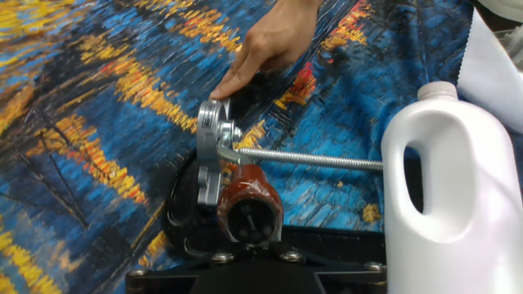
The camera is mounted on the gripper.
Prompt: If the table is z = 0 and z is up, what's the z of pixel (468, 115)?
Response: About 0.115 m

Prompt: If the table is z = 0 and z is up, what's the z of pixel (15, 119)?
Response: About 0.000 m

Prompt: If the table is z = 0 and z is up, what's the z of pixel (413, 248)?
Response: About 0.083 m

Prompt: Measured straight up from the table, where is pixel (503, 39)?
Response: About 0.018 m

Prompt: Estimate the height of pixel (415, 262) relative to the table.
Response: About 0.083 m

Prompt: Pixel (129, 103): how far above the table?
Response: About 0.000 m

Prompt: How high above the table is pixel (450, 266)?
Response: About 0.097 m

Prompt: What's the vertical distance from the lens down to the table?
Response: About 0.418 m

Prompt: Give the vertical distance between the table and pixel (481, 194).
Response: About 0.108 m

